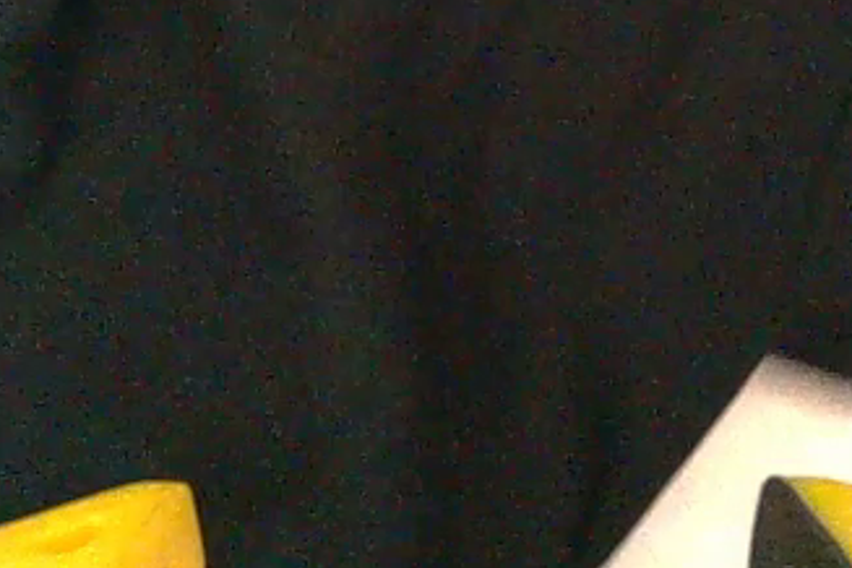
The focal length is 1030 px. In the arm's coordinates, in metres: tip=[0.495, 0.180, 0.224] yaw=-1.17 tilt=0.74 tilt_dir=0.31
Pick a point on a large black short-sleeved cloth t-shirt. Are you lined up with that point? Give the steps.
Large black short-sleeved cloth t-shirt: at (280, 29)
Going straight down, the gripper lands at: (422, 474)
Offset right in the picture ≈ -0.041 m
Offset up in the picture ≈ 0.122 m
Picture right, in the arm's axes = (cos(yaw), sin(yaw)) = (cos(-1.17), sin(-1.17)) = (0.390, -0.921)
Picture up, in the arm's axes = (-sin(yaw), cos(yaw)) = (0.921, 0.390)
Move = offset right · picture right + offset up · picture up = -0.041 · (0.390, -0.921) + 0.122 · (0.921, 0.390) = (0.096, 0.085) m
Target = tip + move = (0.495, 0.180) + (0.096, 0.085) = (0.591, 0.265) m
Length of the move = √(0.096² + 0.085²) = 0.128 m
Lined up (within 0.02 m)? 0.128 ≥ 0.02, so no
